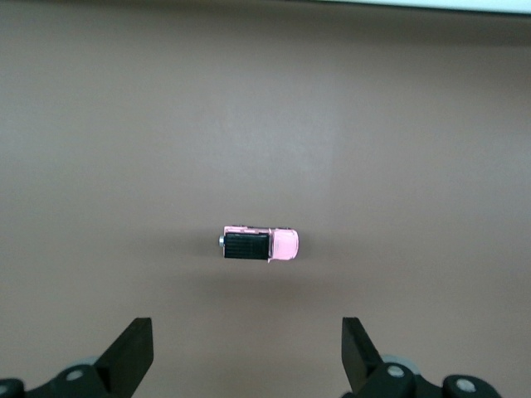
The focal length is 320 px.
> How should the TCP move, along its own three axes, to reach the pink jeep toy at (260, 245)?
left 3 millimetres, down 37 millimetres, forward 348 millimetres
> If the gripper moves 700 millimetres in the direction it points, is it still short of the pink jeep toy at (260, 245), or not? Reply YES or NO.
NO
